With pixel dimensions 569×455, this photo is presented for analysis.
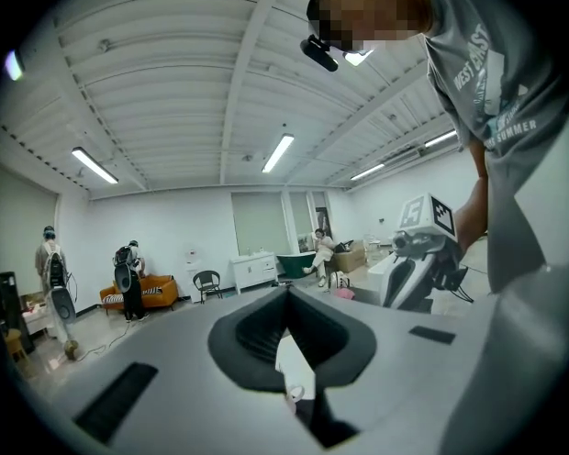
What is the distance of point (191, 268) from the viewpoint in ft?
8.599

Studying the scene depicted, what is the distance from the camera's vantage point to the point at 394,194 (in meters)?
3.795

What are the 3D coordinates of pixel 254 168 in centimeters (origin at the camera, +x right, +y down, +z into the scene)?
(-71.6, -141.1, 309.9)

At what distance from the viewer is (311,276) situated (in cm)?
328.0

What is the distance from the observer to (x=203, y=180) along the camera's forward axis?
2.982 metres

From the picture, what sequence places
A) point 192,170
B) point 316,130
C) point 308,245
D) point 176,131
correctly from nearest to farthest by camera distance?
point 176,131, point 316,130, point 192,170, point 308,245

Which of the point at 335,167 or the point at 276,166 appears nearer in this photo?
the point at 276,166

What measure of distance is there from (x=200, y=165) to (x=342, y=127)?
2840 mm

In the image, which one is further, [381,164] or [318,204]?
[318,204]

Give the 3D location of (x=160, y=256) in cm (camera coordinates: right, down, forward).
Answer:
(-284.3, 69.2, 253.4)

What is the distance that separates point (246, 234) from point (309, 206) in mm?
2329

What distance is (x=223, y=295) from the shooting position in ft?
9.405

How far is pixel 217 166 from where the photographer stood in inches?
104.88

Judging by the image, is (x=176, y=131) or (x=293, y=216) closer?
(x=176, y=131)

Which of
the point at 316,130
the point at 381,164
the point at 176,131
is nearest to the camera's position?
the point at 176,131

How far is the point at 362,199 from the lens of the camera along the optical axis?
4900 mm

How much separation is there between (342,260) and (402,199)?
2966 millimetres

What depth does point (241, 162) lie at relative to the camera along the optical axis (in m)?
2.738

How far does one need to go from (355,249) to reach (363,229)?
7.781 ft

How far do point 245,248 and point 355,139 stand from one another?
3.656 meters

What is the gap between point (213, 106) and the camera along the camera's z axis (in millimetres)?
1254

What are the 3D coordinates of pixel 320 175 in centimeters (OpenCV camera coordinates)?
(117.0, -167.3, 420.6)

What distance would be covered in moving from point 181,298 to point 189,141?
329.2 centimetres
